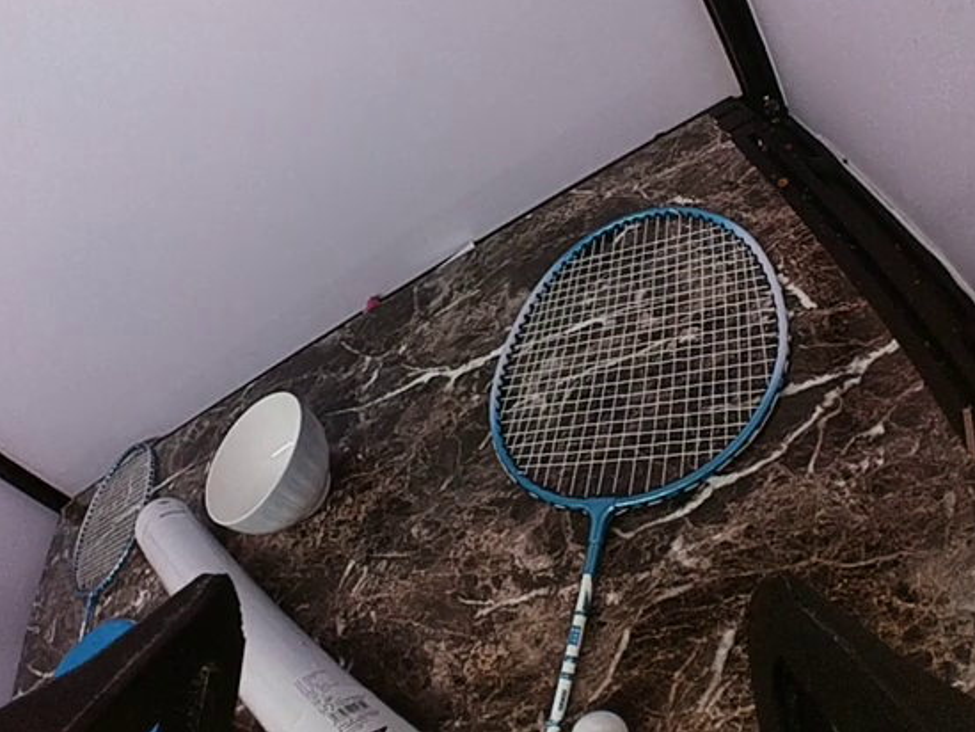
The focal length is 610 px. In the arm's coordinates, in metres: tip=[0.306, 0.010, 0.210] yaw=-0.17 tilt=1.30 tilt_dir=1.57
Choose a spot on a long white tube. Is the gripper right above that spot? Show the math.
Long white tube: pixel (299, 690)
Going straight down, the gripper lands at: (740, 711)
Offset right in the picture ≈ -0.219 m
Offset up in the picture ≈ 0.025 m
Picture right, in the arm's axes = (cos(yaw), sin(yaw)) = (cos(-0.17), sin(-0.17)) = (0.986, -0.169)
Picture up, in the arm's axes = (-sin(yaw), cos(yaw)) = (0.169, 0.986)
Move = offset right * picture right + offset up * picture up = -0.219 * (0.986, -0.169) + 0.025 * (0.169, 0.986) = (-0.212, 0.062) m
Target = tip + move = (0.306, 0.010) + (-0.212, 0.062) = (0.094, 0.072) m
Distance to move = sqrt((-0.212)^2 + 0.062^2) = 0.221 m
Lined up (within 0.02 m)? 0.221 >= 0.02, so no
